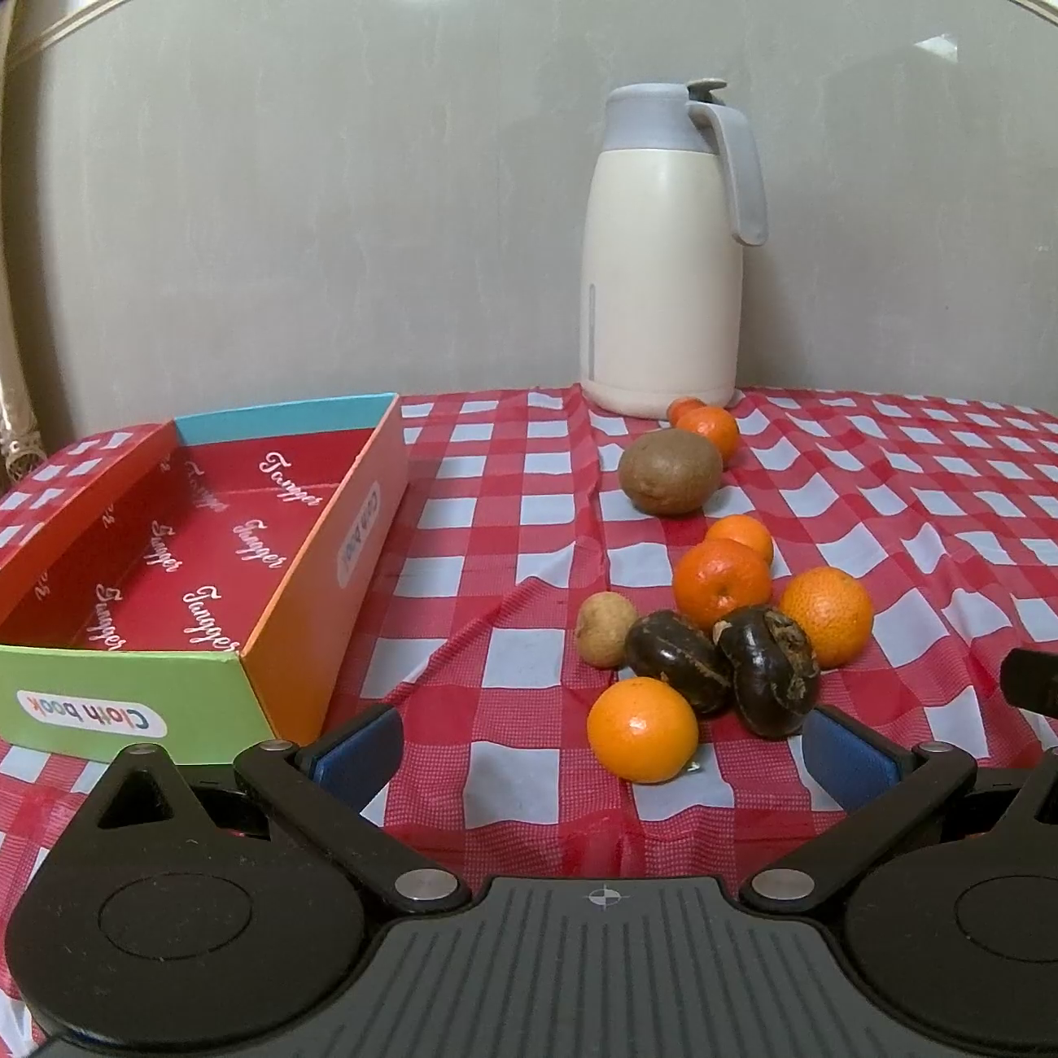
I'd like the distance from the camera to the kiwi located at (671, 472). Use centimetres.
31.4 cm
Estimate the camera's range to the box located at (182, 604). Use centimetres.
25.1 cm
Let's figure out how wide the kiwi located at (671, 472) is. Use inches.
2.2 in
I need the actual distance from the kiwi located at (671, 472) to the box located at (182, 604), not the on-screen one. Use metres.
0.261 m
